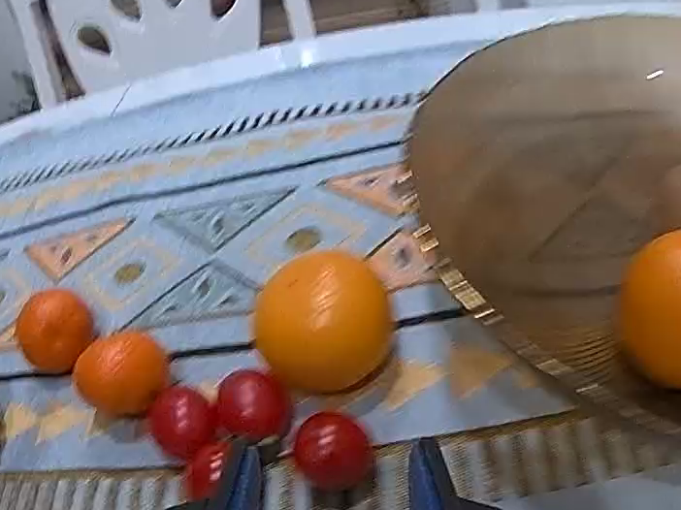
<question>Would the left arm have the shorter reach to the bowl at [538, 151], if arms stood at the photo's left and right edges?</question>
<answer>no</answer>
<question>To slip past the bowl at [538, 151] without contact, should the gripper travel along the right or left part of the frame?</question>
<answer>left</answer>
